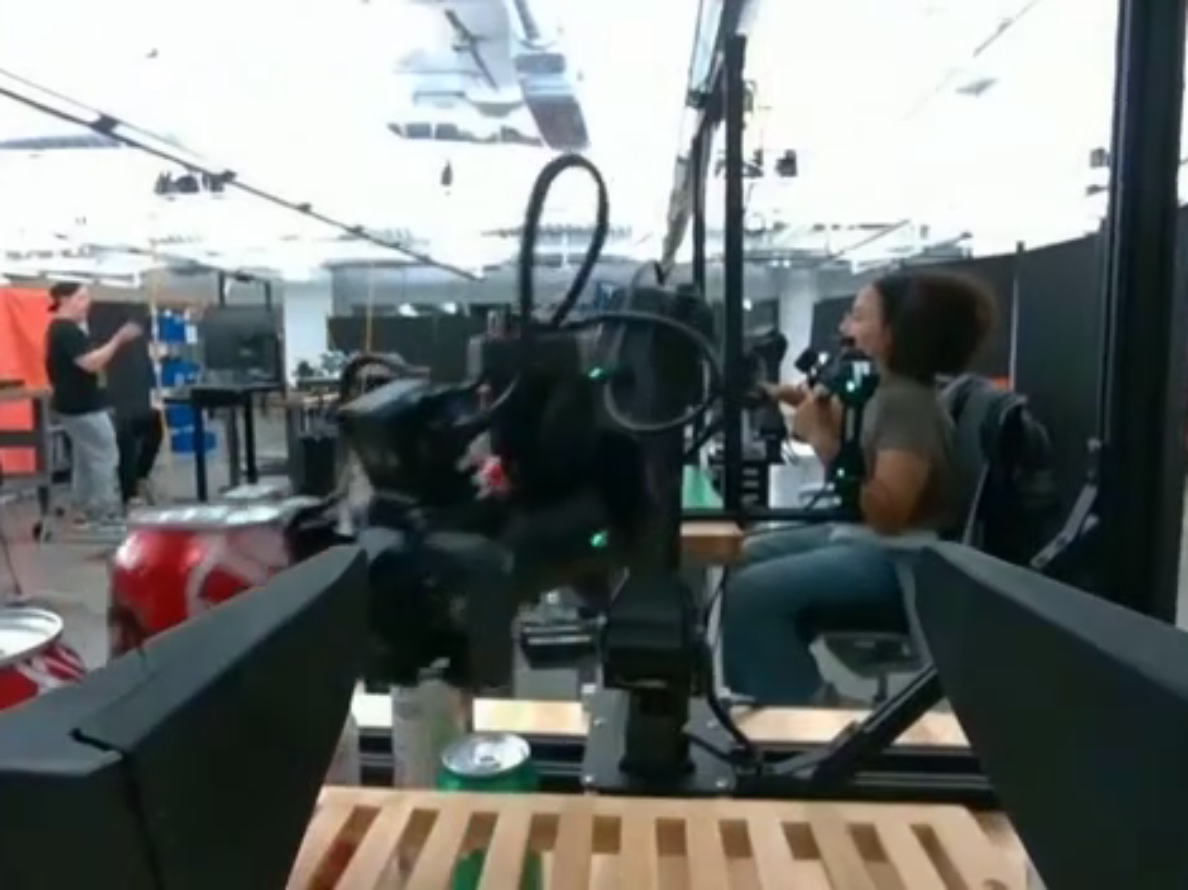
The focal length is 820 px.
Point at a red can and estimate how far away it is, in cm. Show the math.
Location: (203, 549)
Endpoints: (111, 593), (285, 506)
Size in pixels = sqrt((285 - 111)^2 + (593 - 506)^2) = 195 px
Real size: about 8.1 cm
Depth = focal length * real size / size in pixels = 820 * 8.1 / 195 = 34.1 cm
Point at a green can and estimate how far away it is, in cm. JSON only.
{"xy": [489, 754], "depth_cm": 51.5}
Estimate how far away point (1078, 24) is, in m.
4.293
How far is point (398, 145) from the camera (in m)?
5.211
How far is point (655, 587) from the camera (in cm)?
67.4
